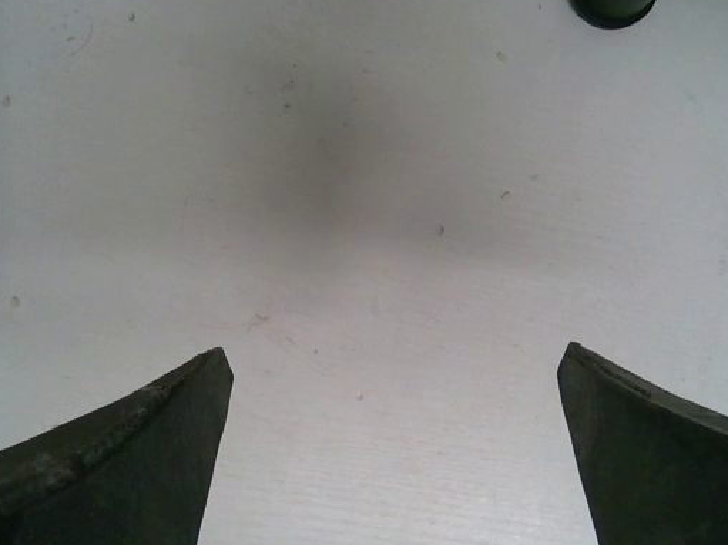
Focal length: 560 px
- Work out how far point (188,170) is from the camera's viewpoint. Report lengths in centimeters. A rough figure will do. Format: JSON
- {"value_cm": 23}
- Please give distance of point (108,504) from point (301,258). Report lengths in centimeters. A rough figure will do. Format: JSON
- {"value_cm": 16}
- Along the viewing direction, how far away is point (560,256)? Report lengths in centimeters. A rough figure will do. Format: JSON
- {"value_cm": 24}
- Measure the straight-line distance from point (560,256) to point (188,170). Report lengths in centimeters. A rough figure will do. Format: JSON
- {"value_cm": 16}
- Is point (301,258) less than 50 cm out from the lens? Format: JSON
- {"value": true}
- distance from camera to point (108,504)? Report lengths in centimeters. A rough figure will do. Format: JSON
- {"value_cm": 8}
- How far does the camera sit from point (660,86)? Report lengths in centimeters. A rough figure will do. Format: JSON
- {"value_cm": 24}
